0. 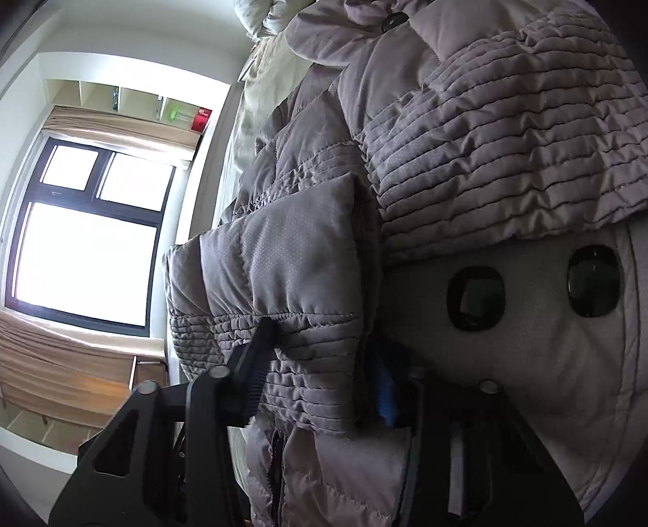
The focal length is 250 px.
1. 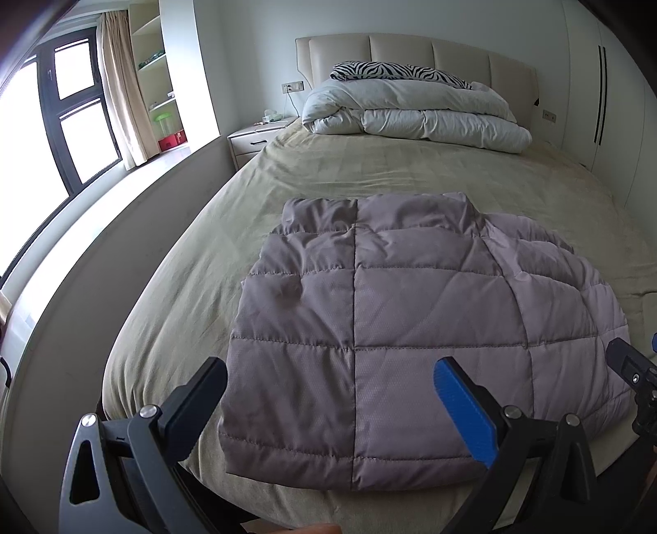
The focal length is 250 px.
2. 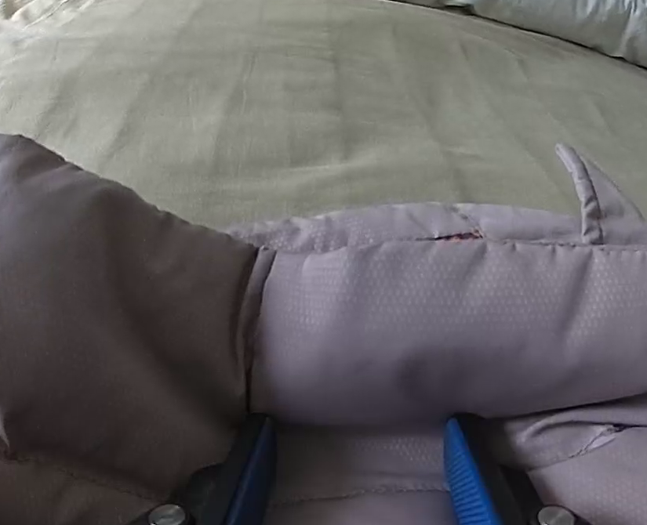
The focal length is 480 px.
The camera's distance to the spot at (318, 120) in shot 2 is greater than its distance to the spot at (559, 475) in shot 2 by 18.9 centimetres.
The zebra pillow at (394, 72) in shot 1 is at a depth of 70.5 centimetres.
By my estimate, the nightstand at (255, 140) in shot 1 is 155.9 centimetres from the camera.
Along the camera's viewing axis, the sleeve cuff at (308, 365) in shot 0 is 9.9 centimetres out.
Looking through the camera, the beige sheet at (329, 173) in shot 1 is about 60.1 centimetres away.
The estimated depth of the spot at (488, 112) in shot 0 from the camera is 6.0 centimetres.
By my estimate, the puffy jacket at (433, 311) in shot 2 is 9.7 centimetres from the camera.
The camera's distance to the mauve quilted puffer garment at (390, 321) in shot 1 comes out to 18.3 centimetres.
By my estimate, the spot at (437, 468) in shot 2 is 10.1 centimetres from the camera.
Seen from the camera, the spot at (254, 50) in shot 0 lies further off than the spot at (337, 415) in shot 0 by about 112.1 centimetres.
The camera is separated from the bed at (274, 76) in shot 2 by 31.3 centimetres.
